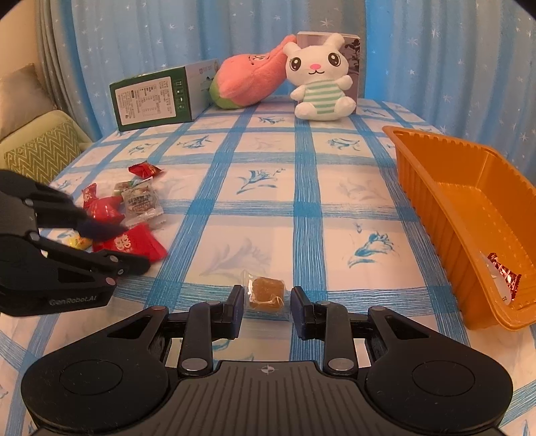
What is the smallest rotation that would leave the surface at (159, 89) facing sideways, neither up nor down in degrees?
3
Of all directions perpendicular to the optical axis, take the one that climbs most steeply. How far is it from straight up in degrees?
41
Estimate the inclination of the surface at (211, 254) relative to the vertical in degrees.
90
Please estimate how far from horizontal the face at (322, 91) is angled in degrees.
70
